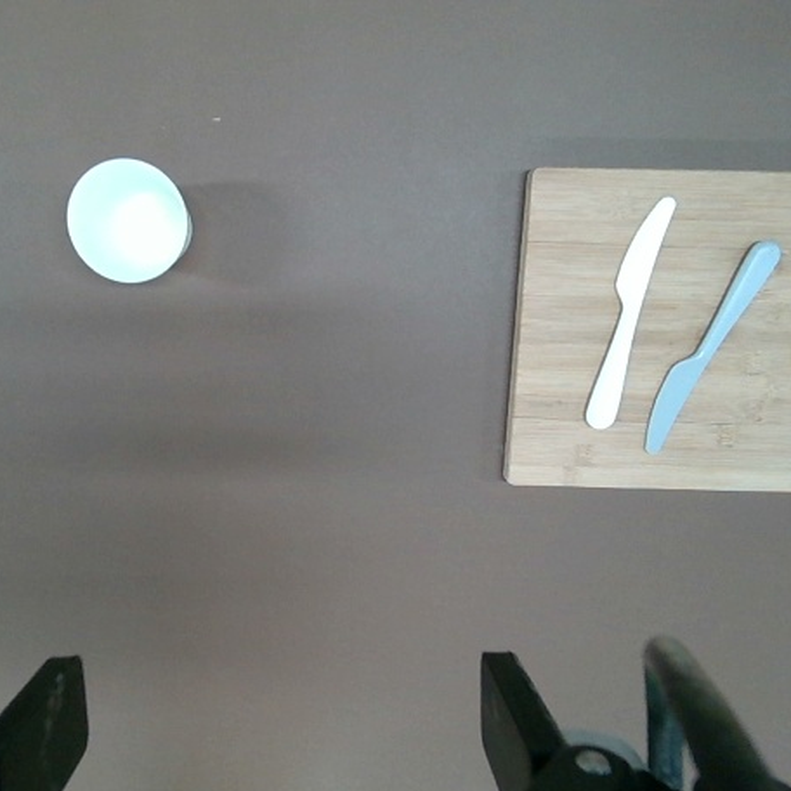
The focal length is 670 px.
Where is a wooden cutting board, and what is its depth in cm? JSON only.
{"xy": [564, 349], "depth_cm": 50.5}
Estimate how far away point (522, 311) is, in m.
0.500
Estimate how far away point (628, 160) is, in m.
0.486
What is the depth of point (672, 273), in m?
0.490
